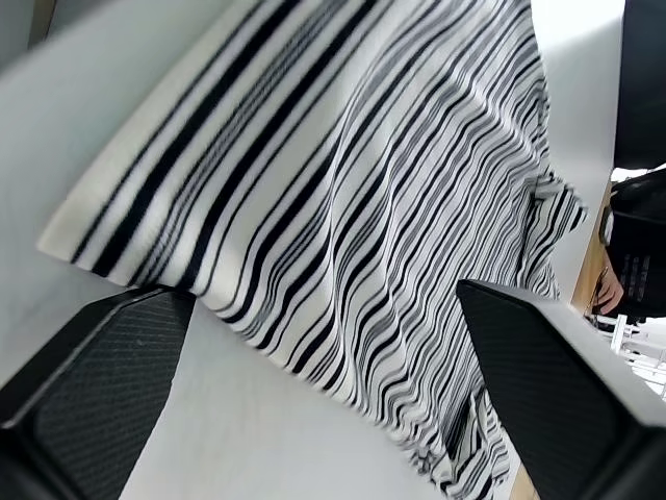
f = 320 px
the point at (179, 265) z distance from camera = 8.3 cm.
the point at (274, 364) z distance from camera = 12.4 cm.
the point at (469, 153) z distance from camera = 20.0 cm.
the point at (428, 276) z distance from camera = 18.2 cm.
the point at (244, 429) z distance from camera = 12.2 cm.
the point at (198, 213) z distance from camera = 8.7 cm.
